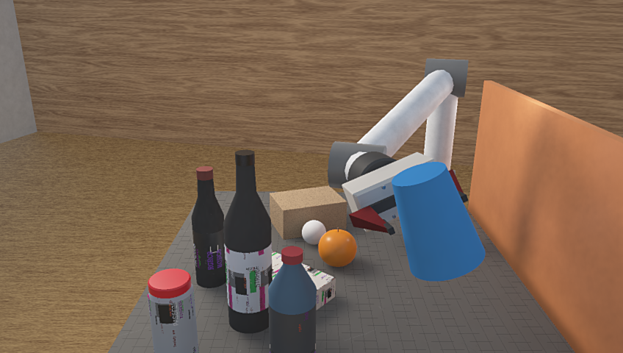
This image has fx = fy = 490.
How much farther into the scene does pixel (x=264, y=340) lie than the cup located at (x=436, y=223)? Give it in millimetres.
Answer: Roughly 318 millimetres.
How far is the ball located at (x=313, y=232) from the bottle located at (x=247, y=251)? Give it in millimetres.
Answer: Roughly 336 millimetres.
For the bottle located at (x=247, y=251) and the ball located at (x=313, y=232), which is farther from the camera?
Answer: The ball.
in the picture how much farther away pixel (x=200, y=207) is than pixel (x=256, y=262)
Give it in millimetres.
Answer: Roughly 123 millimetres.
